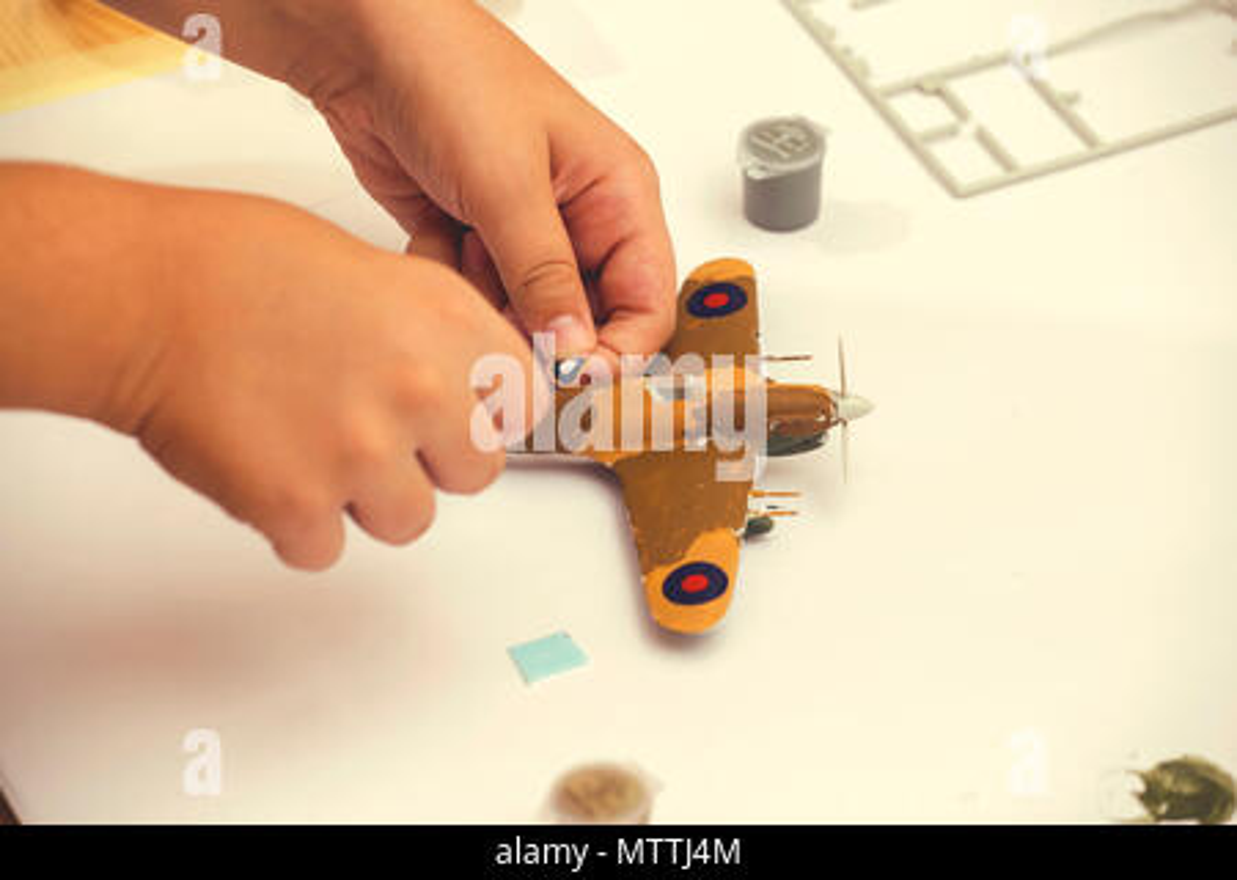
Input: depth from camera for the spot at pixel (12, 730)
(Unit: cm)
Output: 66.6 centimeters
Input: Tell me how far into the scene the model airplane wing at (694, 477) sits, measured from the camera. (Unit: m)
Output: 0.699 meters
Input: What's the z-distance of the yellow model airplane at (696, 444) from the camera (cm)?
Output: 70.8 centimeters
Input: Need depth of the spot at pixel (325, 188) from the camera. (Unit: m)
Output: 0.865 meters
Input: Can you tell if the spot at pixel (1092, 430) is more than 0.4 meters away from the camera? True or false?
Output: True
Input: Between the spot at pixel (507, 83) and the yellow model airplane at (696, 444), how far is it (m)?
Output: 0.154 meters
